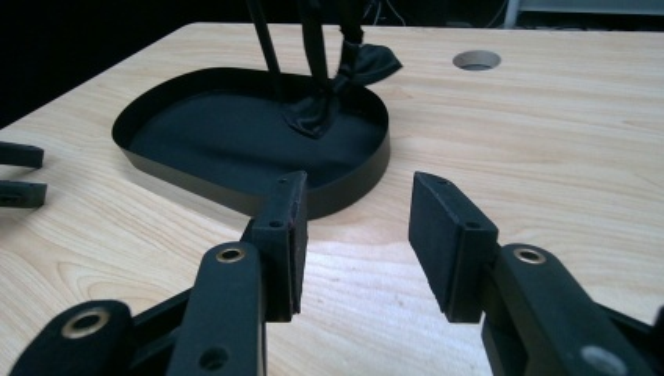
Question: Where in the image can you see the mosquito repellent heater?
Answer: no mosquito repellent heater visible

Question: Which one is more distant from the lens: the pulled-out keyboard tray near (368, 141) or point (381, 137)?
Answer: can't see any pulled-out keyboard tray

